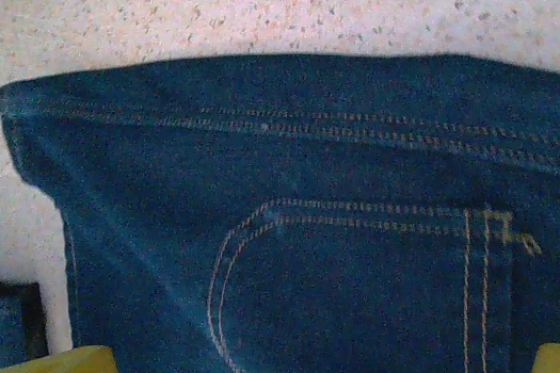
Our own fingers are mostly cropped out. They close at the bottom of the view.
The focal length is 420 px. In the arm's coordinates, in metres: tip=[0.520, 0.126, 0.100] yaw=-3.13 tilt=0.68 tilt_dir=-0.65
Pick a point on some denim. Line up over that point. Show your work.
Denim: pixel (329, 253)
Where the gripper would land: (429, 294)
Offset right in the image ≈ -0.044 m
Offset up in the image ≈ 0.012 m
Image right, in the arm's axes = (cos(yaw), sin(yaw)) = (cos(-3.13), sin(-3.13)) = (-1.000, -0.012)
Image up, in the arm's axes = (-sin(yaw), cos(yaw)) = (0.012, -1.000)
Move = offset right × image right + offset up × image up = -0.044 × (-1.000, -0.012) + 0.012 × (0.012, -1.000) = (0.044, -0.011) m
New position = tip + move = (0.520, 0.126) + (0.044, -0.011) = (0.564, 0.115) m
Distance to move = √(0.044² + (-0.011)²) = 0.045 m
Lined up to begin with (within 0.02 m)? 0.045 ≥ 0.02, so no
